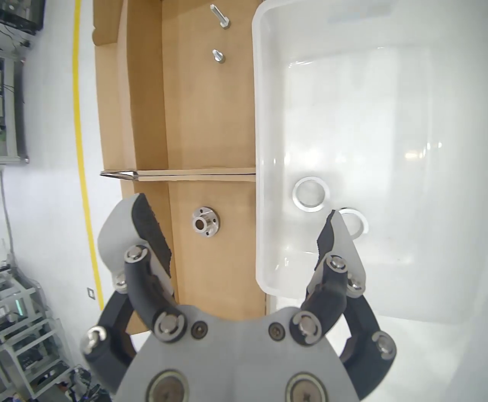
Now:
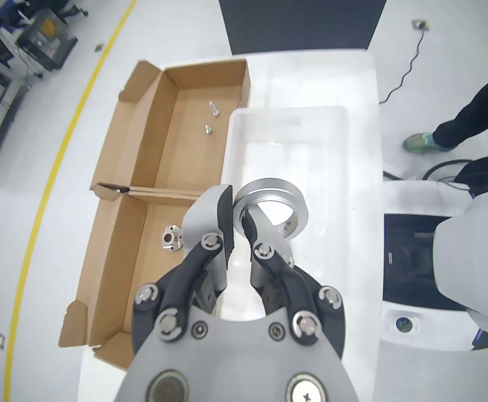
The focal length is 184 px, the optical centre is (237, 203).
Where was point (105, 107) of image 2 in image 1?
hidden
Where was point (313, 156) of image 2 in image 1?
[406, 71]
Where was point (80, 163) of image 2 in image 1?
[98, 129]
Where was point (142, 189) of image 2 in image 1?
[151, 173]
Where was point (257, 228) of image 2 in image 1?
moved
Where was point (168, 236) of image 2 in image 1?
[199, 222]
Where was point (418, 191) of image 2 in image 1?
out of view
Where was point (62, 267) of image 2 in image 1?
hidden
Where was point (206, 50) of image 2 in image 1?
out of view
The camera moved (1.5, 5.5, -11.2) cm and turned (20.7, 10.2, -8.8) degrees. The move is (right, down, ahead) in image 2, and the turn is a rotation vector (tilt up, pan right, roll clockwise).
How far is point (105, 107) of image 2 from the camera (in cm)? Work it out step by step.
Same point in image 1: hidden, so can't triangulate
Estimated depth ≈ 155.3 cm
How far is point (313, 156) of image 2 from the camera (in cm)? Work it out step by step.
Same point in image 1: (406, 71)
Lens distortion: too large to triangulate
Estimated depth ≈ 37.7 cm
